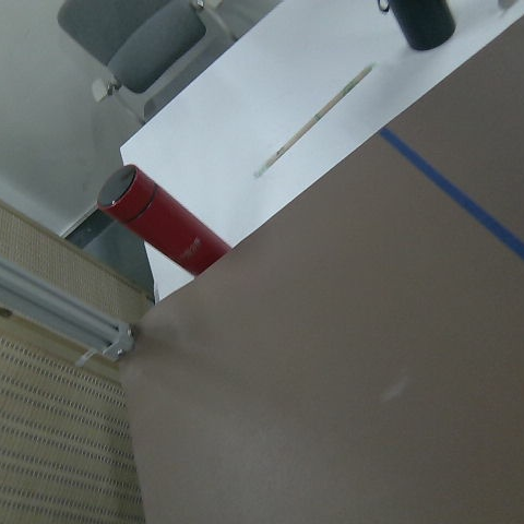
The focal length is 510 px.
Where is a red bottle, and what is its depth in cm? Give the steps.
Location: (161, 223)
Opposite edges: (108, 179), (210, 264)
Apparent size = √((210 − 108)² + (264 − 179)²) = 133 px
Actual size ≈ 15.6 cm
Depth = focal length × actual size / apparent size = 510 × 15.6 / 133 = 59.8 cm
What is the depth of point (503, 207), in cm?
43.6
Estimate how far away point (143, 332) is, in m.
0.631
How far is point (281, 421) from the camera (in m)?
0.446
